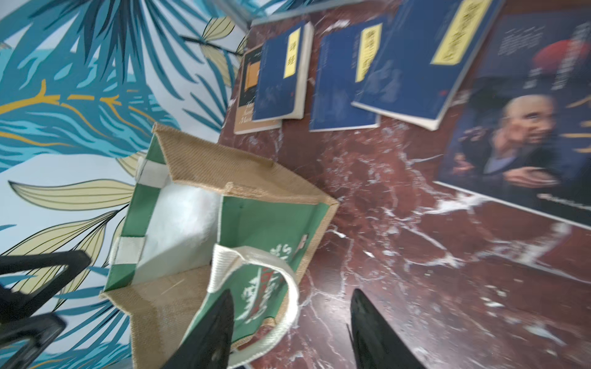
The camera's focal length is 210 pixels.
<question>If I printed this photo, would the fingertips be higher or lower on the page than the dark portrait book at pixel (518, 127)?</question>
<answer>lower</answer>
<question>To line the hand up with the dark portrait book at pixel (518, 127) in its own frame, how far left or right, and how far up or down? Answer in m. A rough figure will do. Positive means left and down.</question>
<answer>[-0.27, -0.03]</answer>
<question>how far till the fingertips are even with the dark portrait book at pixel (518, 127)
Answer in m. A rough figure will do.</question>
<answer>0.18</answer>
